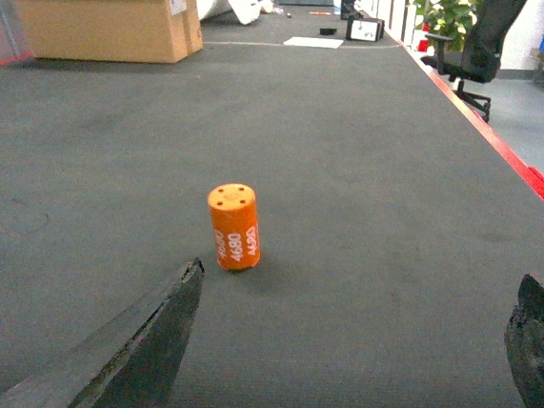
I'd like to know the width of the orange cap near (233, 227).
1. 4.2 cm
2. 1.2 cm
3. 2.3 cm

1

